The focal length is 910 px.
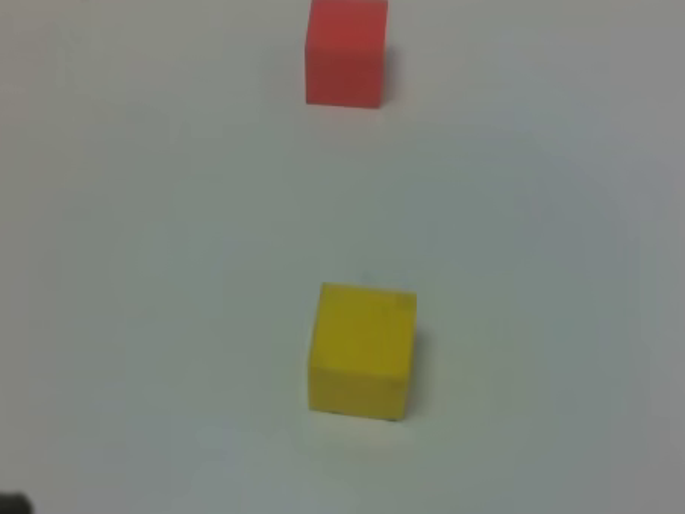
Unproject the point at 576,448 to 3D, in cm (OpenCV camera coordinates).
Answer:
(9.5, 7.8, 37.4)

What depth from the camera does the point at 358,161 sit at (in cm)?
47.5

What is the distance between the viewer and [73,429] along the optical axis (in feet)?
1.241

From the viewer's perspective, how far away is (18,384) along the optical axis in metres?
0.392

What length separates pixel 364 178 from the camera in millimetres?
468

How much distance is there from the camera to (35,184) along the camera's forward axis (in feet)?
1.523

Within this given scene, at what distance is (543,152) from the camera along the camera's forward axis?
47.7cm

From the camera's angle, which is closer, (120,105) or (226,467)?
(226,467)

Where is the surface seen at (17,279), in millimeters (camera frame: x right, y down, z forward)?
(-153, 11, 427)

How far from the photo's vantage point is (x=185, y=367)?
1.304 ft

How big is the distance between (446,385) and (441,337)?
25 millimetres

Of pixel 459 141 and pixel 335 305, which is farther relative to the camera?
pixel 459 141

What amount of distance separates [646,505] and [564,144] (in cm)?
19.7

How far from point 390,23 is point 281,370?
0.242 m

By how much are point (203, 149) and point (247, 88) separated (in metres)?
0.051

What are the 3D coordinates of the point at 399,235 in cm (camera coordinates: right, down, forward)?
(2.8, -1.0, 44.4)

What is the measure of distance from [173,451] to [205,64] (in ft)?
0.789

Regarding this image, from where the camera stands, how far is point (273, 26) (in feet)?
1.776

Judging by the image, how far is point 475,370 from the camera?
0.397m

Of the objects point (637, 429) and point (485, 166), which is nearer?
point (637, 429)

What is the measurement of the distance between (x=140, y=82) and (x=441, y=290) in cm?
21.3
